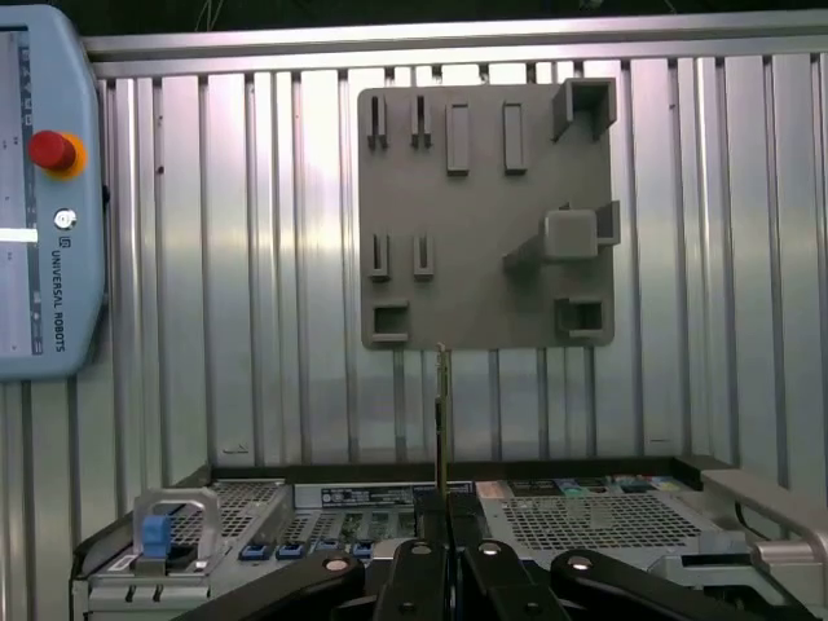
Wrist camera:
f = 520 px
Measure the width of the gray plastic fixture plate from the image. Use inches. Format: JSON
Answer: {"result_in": 7.9}
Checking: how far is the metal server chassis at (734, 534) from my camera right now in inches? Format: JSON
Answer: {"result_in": 10.8}
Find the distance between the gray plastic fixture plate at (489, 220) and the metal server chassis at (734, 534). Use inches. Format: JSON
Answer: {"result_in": 10.6}
